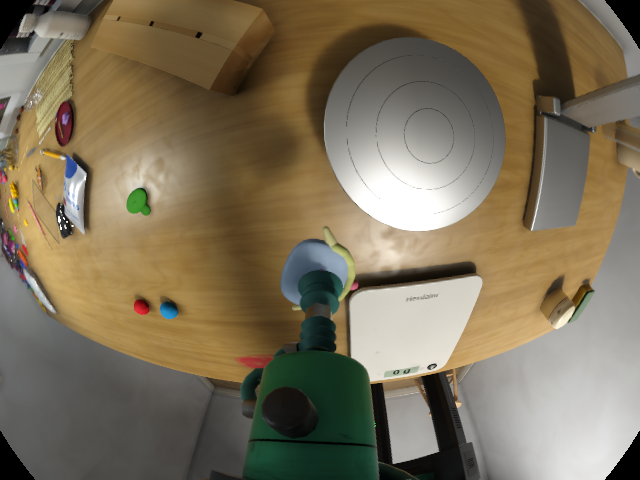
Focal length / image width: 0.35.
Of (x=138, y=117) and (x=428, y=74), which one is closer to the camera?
(x=428, y=74)

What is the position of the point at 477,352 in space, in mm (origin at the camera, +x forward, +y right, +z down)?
(327, 310, 222)

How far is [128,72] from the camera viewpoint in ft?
0.428

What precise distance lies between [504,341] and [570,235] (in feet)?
0.811

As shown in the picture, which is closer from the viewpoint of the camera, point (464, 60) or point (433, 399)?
point (464, 60)

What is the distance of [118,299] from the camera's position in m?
0.295

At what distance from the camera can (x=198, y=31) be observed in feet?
0.307

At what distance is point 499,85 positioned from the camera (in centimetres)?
13.3

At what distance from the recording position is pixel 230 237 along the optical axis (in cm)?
22.3

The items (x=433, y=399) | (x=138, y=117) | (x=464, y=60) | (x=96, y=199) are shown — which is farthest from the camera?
(x=433, y=399)

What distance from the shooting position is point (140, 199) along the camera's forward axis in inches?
7.70

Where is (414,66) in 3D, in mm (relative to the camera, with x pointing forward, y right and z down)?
(110, 64, -117)

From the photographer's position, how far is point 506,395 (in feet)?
3.190

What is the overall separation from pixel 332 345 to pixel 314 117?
0.546 ft

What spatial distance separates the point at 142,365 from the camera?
1149mm

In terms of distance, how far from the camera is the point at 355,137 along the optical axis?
13.7 cm

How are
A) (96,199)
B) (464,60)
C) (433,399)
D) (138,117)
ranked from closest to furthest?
(464,60) → (138,117) → (96,199) → (433,399)

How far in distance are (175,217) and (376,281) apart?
0.237 meters

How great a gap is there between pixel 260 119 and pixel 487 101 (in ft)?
0.610

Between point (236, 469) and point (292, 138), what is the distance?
2514 millimetres

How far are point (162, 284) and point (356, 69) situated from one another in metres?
0.338

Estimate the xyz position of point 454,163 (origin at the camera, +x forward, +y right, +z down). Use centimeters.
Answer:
(14.0, 10.0, -5.7)

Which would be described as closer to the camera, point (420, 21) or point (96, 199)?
point (420, 21)
